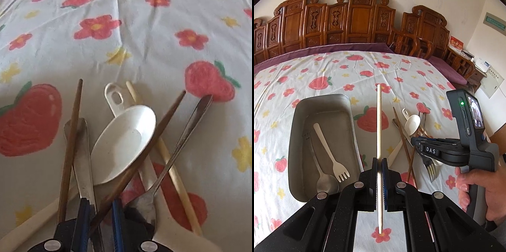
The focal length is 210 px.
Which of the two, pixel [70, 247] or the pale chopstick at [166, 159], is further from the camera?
The pale chopstick at [166, 159].
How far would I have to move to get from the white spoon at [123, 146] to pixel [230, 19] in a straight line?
22 centimetres.
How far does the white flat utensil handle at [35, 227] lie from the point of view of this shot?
12 centimetres.
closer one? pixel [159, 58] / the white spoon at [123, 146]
The white spoon at [123, 146].
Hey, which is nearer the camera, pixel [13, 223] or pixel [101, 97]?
Pixel [13, 223].
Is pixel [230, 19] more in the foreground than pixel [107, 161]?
No.
